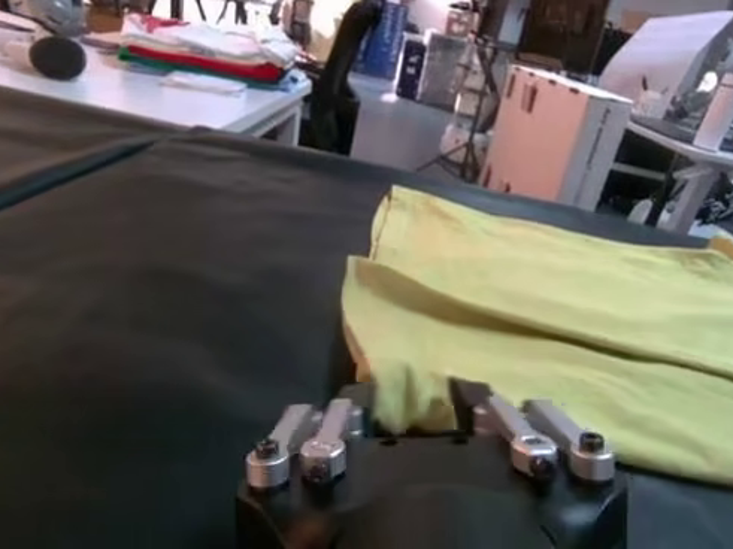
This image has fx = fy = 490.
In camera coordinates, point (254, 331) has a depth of 274 millimetres.
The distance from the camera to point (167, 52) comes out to 834 millimetres.
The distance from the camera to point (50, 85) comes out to 657 millimetres.
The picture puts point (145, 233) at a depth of 349 millimetres.
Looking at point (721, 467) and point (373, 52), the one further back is point (373, 52).
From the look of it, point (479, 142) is 3582 millimetres from the camera.
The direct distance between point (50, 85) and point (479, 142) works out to 3264 millimetres.
